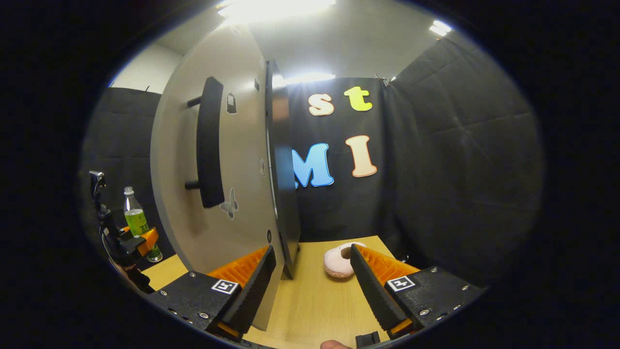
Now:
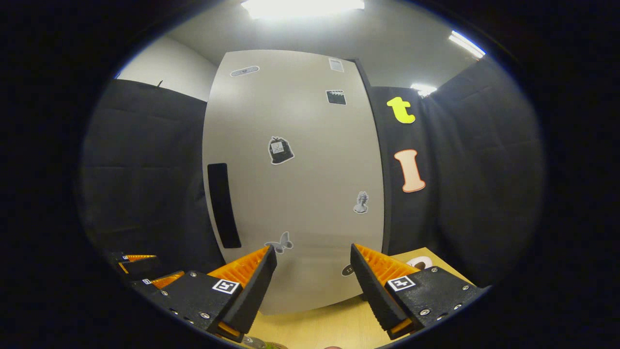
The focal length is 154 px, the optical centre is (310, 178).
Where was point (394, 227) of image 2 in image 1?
[343, 210]
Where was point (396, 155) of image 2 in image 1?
[347, 141]
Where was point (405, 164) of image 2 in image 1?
[356, 150]
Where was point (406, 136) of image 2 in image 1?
[360, 123]
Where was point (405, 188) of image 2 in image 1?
[354, 173]
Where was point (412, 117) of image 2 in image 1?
[369, 104]
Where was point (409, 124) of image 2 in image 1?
[364, 112]
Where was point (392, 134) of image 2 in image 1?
[345, 122]
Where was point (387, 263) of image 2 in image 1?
on the gripper
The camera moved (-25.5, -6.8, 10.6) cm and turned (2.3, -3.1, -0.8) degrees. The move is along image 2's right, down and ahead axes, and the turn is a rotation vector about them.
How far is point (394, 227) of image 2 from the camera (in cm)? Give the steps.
Match in image 1: (343, 210)
Lens distortion: too large to triangulate
Depth ≈ 78.9 cm
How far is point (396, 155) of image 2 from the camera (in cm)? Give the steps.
Match in image 1: (347, 141)
Lens distortion: too large to triangulate
Depth ≈ 86.6 cm
